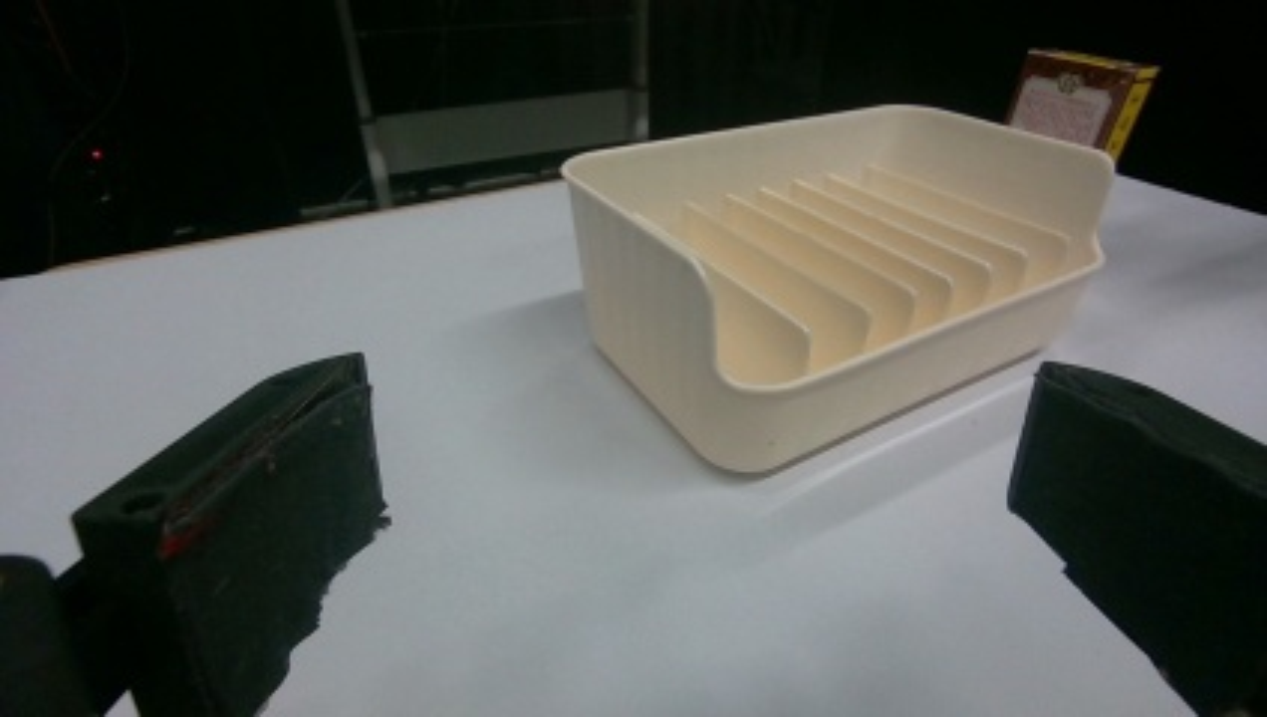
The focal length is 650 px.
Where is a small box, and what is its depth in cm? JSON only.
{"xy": [1080, 97], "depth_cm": 35.2}
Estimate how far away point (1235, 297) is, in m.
0.378
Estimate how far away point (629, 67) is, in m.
1.912
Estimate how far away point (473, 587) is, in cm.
21.6
